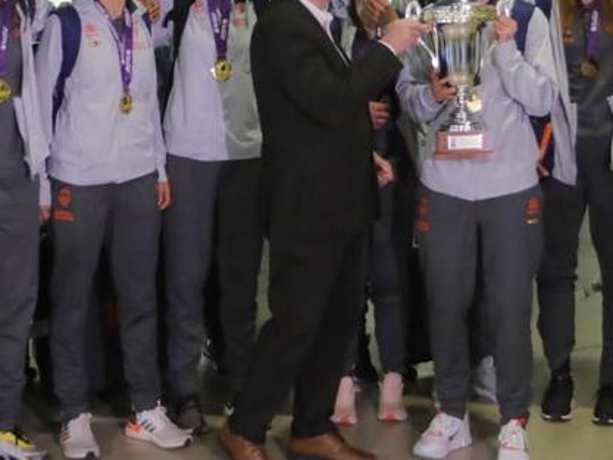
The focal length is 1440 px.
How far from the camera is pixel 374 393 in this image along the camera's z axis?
5.85m

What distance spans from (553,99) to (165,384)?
1870mm

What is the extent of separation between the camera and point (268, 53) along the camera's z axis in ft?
14.6

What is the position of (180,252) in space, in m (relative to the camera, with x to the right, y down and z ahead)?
(-0.45, 0.08, 5.19)

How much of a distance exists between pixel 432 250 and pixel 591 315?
9.13ft

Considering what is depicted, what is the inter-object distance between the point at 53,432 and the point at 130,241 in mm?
822

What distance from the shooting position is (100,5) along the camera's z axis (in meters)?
4.92

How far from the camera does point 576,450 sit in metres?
5.01

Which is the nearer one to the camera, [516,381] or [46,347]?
[516,381]

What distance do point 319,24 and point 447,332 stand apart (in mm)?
1161

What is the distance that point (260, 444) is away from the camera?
15.7 ft

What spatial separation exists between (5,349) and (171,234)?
0.71 metres

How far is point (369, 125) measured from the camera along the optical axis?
182 inches

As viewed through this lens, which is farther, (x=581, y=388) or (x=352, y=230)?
(x=581, y=388)

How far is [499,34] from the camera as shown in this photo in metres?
4.59

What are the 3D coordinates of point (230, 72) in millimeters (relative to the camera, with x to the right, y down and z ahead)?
(-274, -565, 5162)

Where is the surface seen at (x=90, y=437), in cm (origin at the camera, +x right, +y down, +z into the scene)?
(-74, 71, 505)

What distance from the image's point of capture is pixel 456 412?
16.5 ft

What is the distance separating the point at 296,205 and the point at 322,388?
2.34 feet

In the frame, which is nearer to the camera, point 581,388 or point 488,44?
point 488,44

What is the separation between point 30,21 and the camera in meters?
4.79
